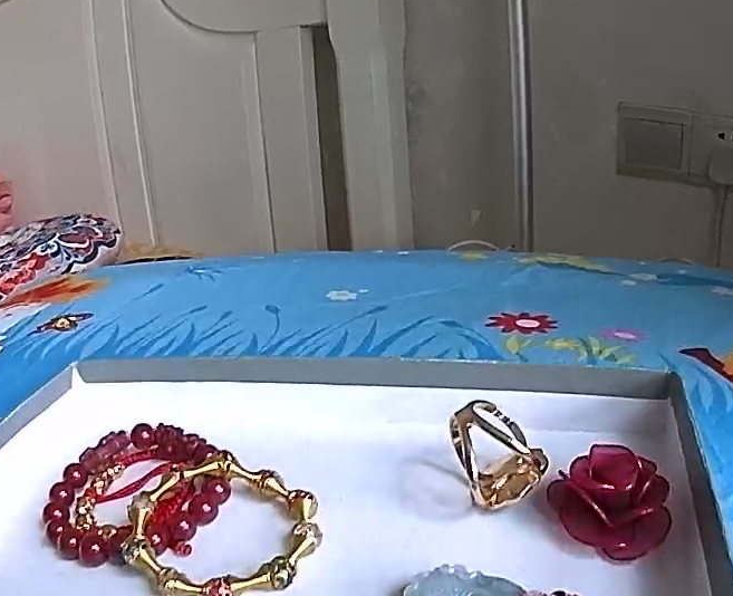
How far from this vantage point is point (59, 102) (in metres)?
1.11

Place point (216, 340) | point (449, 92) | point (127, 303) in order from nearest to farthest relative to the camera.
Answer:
point (216, 340) < point (127, 303) < point (449, 92)

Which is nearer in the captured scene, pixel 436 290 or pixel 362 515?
pixel 362 515

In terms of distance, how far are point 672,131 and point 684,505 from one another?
25.10 inches

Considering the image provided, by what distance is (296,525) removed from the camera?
22.6 cm

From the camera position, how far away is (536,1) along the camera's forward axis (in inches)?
29.86

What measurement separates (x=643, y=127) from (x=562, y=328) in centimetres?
46.7

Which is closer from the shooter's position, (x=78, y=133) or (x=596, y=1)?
(x=596, y=1)

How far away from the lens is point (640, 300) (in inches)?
16.74

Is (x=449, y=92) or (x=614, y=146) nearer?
(x=614, y=146)

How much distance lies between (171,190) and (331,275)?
63.3 cm

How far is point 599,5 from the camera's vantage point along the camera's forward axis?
0.73 m

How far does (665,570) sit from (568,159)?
68.0cm

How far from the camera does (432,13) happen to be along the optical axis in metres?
0.82

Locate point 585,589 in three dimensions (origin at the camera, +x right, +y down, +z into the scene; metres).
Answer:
(0.068, 0.089, 0.192)

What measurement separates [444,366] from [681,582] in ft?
0.44

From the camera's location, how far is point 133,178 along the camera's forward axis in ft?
3.54

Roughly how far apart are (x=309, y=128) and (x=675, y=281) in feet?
1.88

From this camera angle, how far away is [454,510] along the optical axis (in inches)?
9.32

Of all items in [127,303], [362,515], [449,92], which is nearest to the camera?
[362,515]

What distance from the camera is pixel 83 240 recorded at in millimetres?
840

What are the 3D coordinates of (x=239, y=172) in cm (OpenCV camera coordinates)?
(-18.3, -18.7, 98.1)

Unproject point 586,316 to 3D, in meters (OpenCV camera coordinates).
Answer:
(0.133, 0.008, 0.406)
